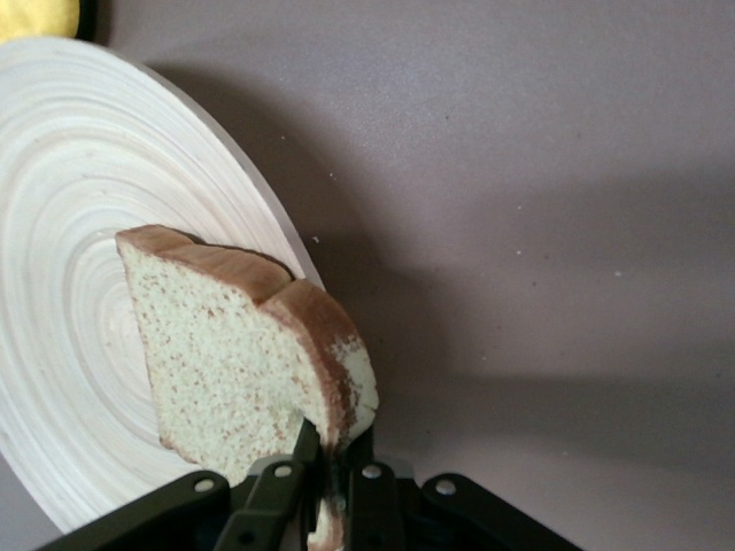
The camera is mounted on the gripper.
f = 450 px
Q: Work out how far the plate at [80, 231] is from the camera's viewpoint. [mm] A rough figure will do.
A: 223
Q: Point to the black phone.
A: not found
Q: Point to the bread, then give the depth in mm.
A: [231, 357], 159 mm
